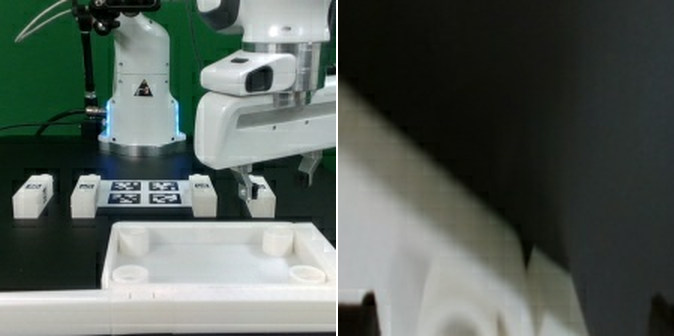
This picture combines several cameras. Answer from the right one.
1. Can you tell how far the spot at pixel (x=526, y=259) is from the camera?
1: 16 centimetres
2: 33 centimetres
1
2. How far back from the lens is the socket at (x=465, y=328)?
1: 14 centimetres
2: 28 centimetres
1
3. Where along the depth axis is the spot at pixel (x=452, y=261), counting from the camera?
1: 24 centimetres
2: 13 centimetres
2
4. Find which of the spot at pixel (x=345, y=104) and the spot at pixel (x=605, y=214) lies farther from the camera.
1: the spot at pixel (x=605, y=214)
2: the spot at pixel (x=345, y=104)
1
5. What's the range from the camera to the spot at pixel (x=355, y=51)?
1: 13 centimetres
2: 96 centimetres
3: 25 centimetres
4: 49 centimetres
1
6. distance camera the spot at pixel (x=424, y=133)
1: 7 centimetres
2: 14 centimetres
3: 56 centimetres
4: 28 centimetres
2
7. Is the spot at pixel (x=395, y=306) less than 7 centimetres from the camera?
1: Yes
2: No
2
